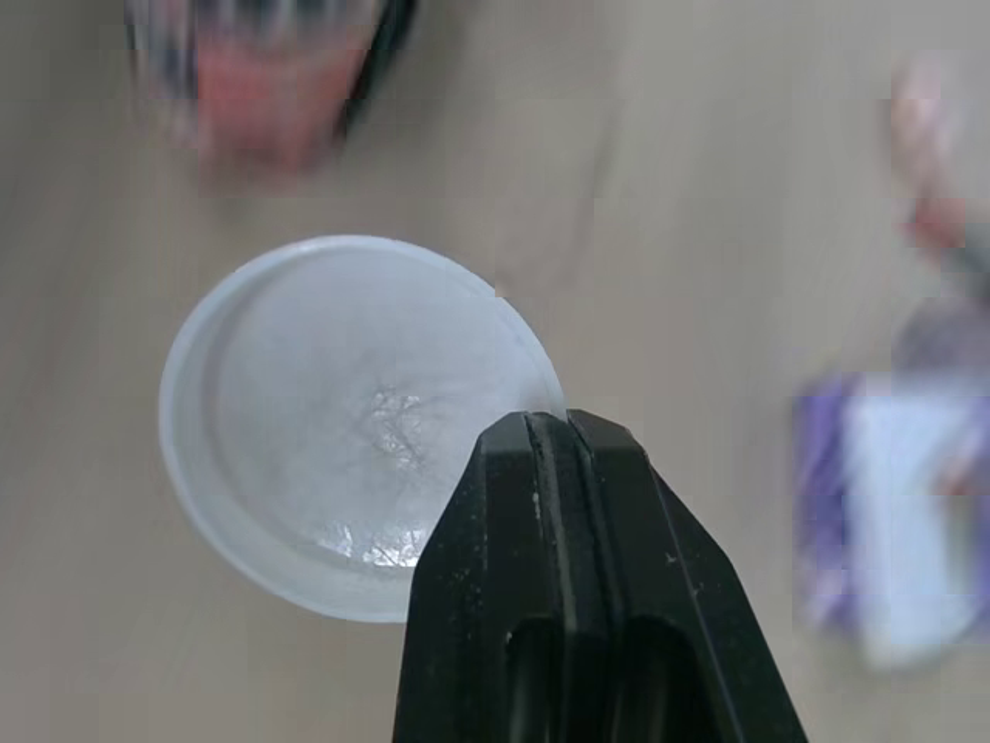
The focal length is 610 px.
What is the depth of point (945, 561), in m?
0.278
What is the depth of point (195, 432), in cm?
10.5
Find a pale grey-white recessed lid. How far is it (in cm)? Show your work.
Location: (334, 380)
Edge pixels: (226, 557), (456, 265)
Apparent size = √((456 - 226)² + (557 - 265)²) = 372 px
True size ≈ 6.5 cm
Distance = focal length · true size / apparent size = 610 · 6.5 / 372 = 10.7 cm
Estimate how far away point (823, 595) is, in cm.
28.6
